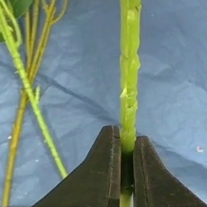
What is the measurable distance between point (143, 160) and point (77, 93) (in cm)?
28.2

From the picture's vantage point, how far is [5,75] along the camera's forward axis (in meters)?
0.388

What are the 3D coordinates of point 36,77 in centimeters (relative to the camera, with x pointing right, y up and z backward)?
(-6.2, 2.5, -38.8)

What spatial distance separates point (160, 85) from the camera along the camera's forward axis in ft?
1.283

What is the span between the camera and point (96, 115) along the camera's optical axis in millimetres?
391

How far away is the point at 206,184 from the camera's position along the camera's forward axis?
39.2cm

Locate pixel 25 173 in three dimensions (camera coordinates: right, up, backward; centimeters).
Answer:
(-7.1, -6.4, -38.5)

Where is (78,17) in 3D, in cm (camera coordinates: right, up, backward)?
(-2.3, 8.2, -39.3)

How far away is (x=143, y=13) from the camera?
394mm

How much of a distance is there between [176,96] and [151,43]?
2.24 inches

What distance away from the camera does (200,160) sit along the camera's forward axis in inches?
15.64

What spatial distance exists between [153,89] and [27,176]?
14.2 cm

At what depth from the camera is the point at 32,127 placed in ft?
1.272

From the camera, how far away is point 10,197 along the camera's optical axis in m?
0.383

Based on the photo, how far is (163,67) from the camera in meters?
0.391
